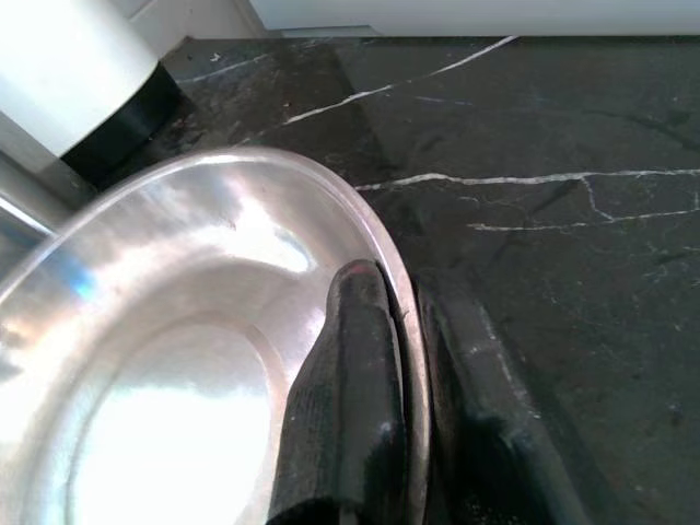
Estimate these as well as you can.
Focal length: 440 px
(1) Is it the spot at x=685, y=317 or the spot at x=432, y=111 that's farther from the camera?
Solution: spot at x=432, y=111
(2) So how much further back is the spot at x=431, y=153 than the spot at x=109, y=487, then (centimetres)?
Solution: 4.1
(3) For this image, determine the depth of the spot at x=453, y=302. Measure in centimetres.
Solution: 7.4
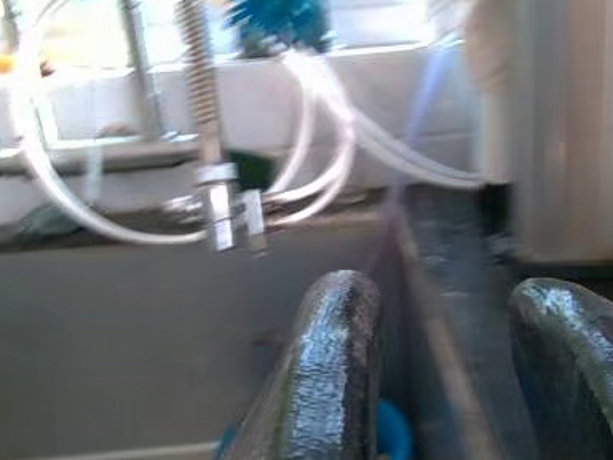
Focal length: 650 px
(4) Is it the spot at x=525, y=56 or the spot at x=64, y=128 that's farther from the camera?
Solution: spot at x=64, y=128
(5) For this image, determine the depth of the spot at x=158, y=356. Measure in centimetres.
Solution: 59.6
